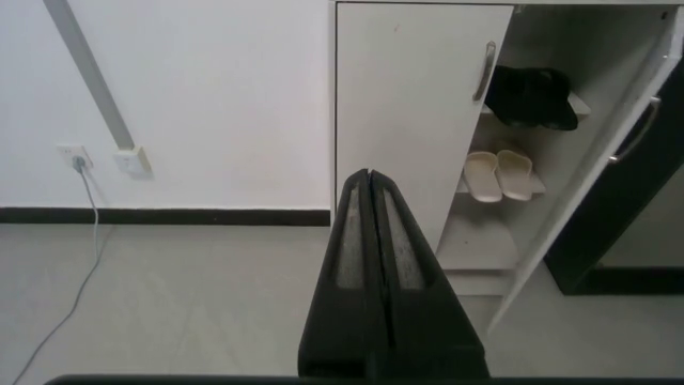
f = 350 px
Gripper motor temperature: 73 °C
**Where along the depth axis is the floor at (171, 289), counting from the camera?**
Its depth is about 976 mm.

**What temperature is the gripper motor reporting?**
The gripper motor is reporting 73 °C.

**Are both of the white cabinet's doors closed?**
No, one is open.

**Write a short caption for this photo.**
Gripper facing a white shoe cabinet

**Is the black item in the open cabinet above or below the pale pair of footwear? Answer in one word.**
Above

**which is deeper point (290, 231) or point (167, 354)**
Probably point (290, 231).

